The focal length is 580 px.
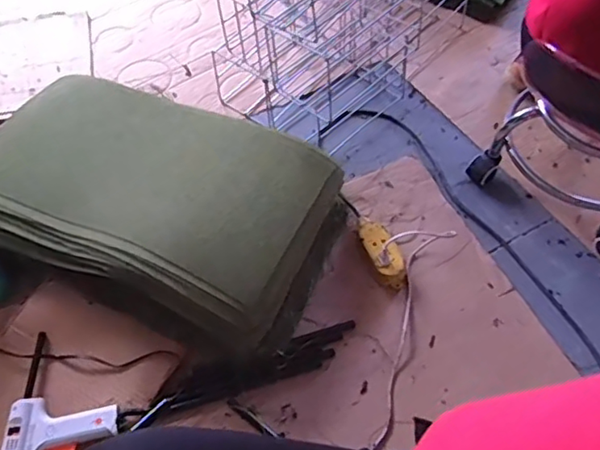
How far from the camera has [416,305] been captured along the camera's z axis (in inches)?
37.75

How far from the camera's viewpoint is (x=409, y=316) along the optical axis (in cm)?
94.5

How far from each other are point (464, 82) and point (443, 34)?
0.479 ft

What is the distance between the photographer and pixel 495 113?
1.166 m

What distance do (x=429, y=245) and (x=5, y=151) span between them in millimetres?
751

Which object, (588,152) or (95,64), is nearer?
(588,152)

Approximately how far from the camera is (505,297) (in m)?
0.951

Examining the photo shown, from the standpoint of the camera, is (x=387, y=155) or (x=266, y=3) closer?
(x=387, y=155)

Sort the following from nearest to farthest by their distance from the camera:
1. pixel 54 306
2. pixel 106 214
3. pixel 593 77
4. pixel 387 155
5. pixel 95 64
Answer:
pixel 593 77 → pixel 106 214 → pixel 54 306 → pixel 387 155 → pixel 95 64

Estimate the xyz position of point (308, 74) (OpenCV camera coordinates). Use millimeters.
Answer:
(19, -341, 1309)

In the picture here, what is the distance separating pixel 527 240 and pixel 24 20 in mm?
1240

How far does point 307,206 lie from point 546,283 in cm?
42.2

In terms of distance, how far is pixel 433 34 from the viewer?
4.279ft

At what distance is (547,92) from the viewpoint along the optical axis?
898mm

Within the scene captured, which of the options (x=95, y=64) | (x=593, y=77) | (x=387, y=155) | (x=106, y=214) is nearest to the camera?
(x=593, y=77)

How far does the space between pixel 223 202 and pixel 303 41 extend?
21.75 inches

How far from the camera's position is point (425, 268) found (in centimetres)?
99.0

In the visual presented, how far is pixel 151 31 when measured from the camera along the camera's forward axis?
136.3 centimetres

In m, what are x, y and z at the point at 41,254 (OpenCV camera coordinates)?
(-0.408, 0.047, 0.911)

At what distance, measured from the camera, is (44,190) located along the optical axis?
0.952 meters

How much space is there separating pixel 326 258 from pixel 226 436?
1.821ft

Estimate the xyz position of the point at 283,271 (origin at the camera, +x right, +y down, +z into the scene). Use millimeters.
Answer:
(-26, 72, 894)

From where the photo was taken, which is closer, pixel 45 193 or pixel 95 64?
pixel 45 193
